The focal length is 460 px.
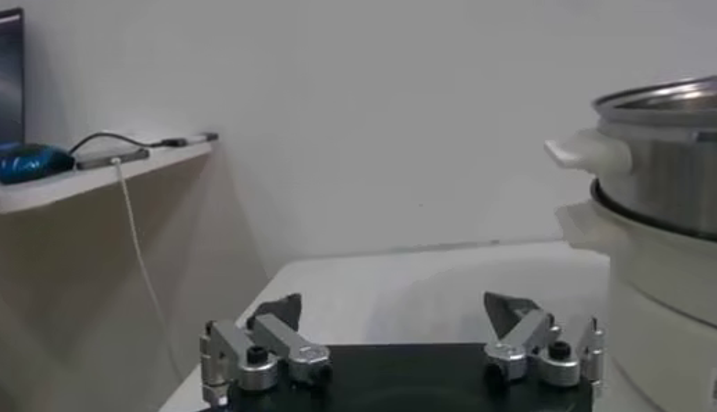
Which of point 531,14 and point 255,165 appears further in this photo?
point 255,165

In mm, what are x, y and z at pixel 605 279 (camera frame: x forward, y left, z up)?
(525, -286, -85)

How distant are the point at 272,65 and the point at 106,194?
1.256 feet

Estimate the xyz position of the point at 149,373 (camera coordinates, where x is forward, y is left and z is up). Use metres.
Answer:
(0.894, 0.405, -0.324)

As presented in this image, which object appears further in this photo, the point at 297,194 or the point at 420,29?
the point at 297,194

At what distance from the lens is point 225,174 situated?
2.480 feet

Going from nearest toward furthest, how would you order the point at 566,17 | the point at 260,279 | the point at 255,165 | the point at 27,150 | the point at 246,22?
the point at 27,150, the point at 566,17, the point at 246,22, the point at 255,165, the point at 260,279

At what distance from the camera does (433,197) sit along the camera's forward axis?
2.277 feet

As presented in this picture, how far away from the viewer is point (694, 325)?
0.279 m

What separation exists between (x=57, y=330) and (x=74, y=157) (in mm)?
534

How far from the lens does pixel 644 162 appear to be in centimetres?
28.3

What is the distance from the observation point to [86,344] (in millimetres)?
906

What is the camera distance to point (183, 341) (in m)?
0.865

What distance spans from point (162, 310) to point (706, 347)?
0.824 meters

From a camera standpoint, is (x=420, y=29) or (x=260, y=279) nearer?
(x=420, y=29)

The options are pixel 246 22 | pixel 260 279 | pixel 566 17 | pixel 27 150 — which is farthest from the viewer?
pixel 260 279

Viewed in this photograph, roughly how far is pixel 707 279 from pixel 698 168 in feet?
0.217

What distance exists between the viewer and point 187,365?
0.878 meters

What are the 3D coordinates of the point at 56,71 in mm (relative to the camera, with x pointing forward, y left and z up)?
(772, 511, 227)

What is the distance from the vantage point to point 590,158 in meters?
0.306

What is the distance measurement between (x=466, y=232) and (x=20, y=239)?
2.706ft

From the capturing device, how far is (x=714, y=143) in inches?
9.37

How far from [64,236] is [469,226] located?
2.384 ft
